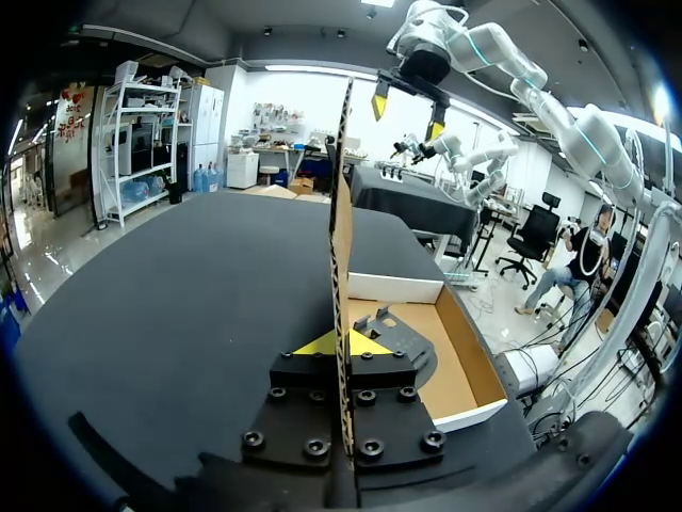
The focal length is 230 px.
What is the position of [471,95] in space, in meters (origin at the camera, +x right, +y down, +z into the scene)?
(2.797, -3.370, 3.443)

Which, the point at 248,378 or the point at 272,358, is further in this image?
the point at 272,358

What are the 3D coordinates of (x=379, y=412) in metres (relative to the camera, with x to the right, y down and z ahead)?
(0.011, 0.049, 0.054)

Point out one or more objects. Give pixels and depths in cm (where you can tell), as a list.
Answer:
- stand (400,347)
- open box (469,373): 19.1 cm
- lid (341,213)

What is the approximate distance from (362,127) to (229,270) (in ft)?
15.790

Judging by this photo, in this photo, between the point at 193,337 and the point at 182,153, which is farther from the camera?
the point at 182,153

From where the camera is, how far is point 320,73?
12.323ft

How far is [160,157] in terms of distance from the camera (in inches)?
90.05

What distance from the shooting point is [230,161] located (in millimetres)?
3355

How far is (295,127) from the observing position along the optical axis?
426.2 centimetres

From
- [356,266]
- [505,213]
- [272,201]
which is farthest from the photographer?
[505,213]

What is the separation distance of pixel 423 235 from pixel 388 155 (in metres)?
3.303

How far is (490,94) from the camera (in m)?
3.348

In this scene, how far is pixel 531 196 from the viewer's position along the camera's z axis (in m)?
4.270

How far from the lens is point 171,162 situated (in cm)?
252.3

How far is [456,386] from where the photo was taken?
0.596 feet

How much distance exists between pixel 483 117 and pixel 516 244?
12.695 ft

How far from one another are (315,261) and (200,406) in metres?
0.278
